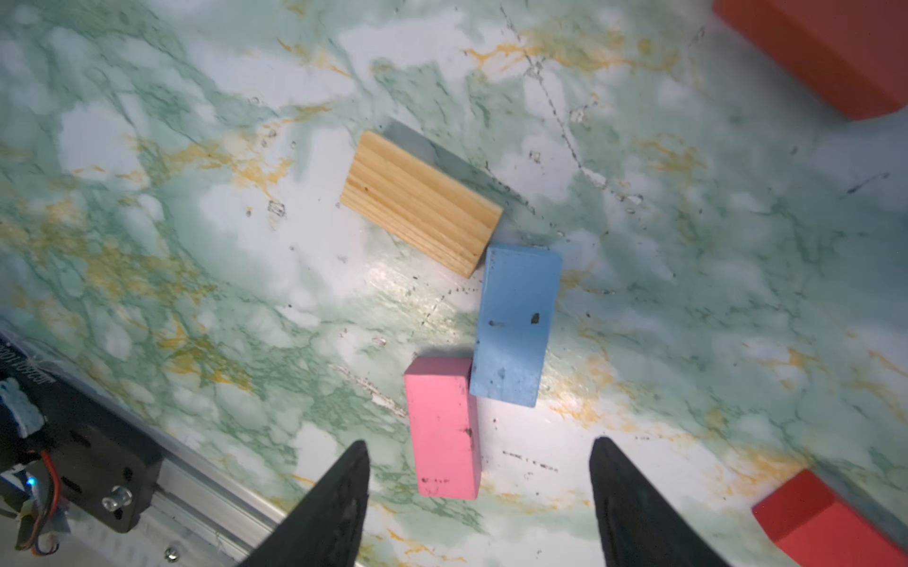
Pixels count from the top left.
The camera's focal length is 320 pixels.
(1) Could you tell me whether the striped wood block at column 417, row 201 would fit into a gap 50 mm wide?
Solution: yes
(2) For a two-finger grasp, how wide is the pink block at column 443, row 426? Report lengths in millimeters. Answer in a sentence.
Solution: The span of the pink block at column 443, row 426 from edge to edge is 31 mm.
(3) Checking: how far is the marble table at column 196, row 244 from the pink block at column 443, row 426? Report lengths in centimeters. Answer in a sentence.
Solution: The marble table at column 196, row 244 and the pink block at column 443, row 426 are 14.9 cm apart.
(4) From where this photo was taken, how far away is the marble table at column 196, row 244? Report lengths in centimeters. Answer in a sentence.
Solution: From where the picture was taken, the marble table at column 196, row 244 is about 16.0 cm away.
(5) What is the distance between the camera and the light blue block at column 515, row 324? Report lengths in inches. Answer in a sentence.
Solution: The distance between the lens and the light blue block at column 515, row 324 is 5.0 in.
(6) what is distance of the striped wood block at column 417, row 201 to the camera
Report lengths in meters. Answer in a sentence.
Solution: In camera coordinates, the striped wood block at column 417, row 201 has a depth of 0.122 m.
